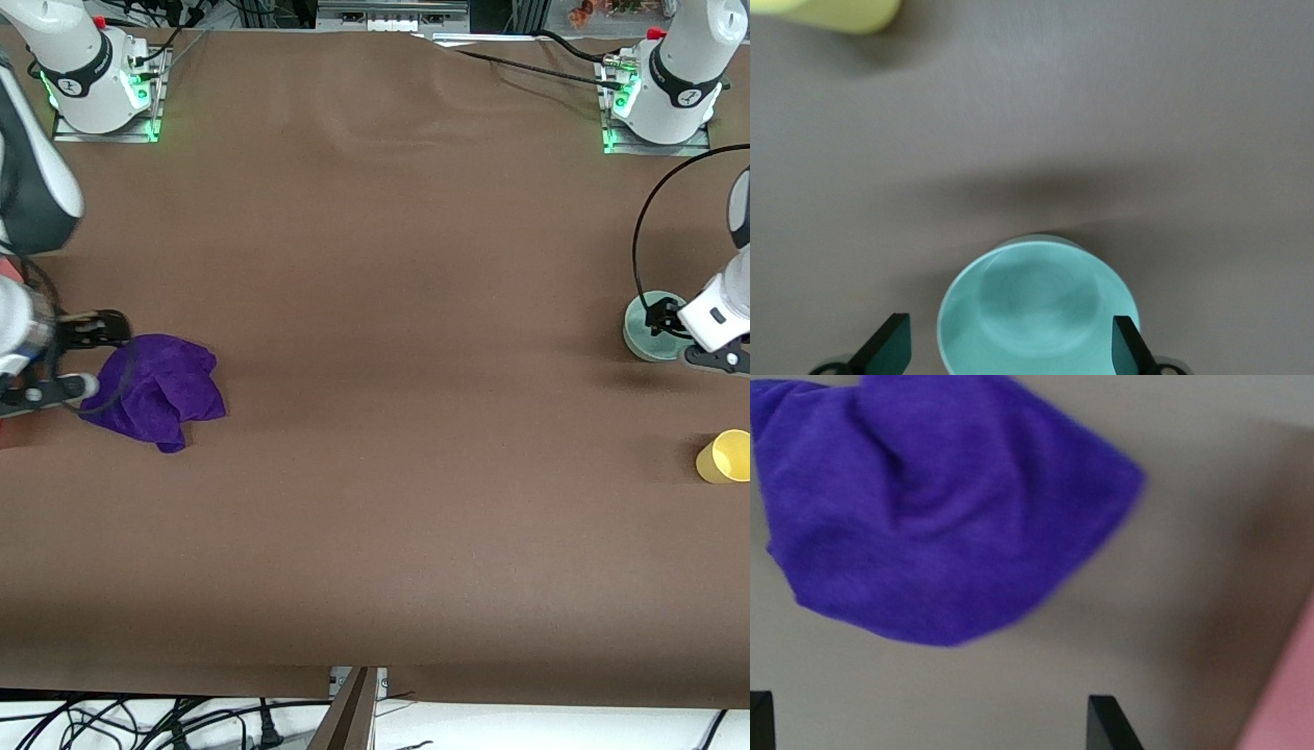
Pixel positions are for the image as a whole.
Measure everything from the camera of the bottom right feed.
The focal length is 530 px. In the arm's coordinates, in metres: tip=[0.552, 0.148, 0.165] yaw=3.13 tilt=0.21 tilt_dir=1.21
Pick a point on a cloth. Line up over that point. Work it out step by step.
Cloth: pixel (926, 510)
Spot straight below the gripper: (967, 539)
Offset right in the picture ≈ -0.021 m
Offset up in the picture ≈ 0.021 m
Picture right, in the arm's axes = (cos(yaw), sin(yaw)) = (cos(3.13), sin(3.13)) = (-1.000, 0.012)
Picture up, in the arm's axes = (-sin(yaw), cos(yaw)) = (-0.012, -1.000)
Move = offset right × picture right + offset up × picture up = -0.021 × (-1.000, 0.012) + 0.021 × (-0.012, -1.000) = (0.021, -0.021) m
New position = tip + move = (0.552, 0.148) + (0.021, -0.021) = (0.573, 0.127) m
Length of the move = √(0.021² + (-0.021)²) = 0.030 m
Lined up already (within 0.02 m)? 0.030 ≥ 0.02, so no
